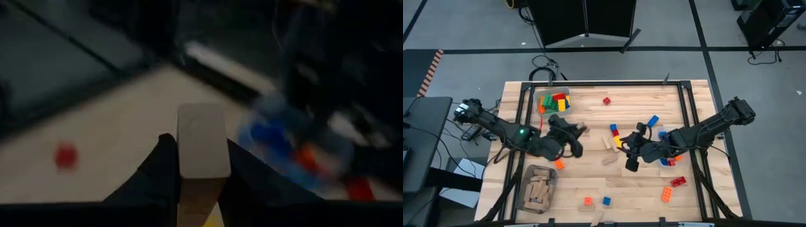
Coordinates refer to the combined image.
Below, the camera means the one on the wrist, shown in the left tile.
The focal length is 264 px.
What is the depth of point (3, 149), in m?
0.46
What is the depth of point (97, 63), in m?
2.31
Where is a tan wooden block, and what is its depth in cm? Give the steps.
Position in the image: (203, 144)
Edge pixels: (179, 165), (230, 164)
Span in pixels = sqrt((230 - 179)^2 + (165 - 164)^2) = 51 px
Physical span ≈ 1.5 cm
Distance from the camera = focal length * physical span / span in pixels = 264 * 1.5 / 51 = 7.8 cm
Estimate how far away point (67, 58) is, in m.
2.30
